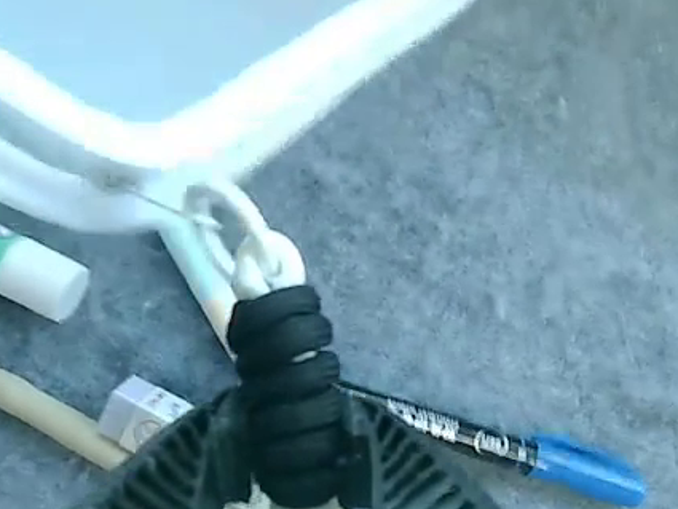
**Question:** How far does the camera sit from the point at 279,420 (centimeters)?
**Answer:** approx. 11.8 cm

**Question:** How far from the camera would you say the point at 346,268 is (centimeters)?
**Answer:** approx. 25.5 cm

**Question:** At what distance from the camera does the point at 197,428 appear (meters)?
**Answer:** approx. 0.114 m

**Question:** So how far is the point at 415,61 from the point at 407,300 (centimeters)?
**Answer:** approx. 9.7 cm

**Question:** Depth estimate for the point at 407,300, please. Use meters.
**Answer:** approx. 0.254 m

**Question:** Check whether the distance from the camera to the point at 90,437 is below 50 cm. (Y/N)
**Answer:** Y

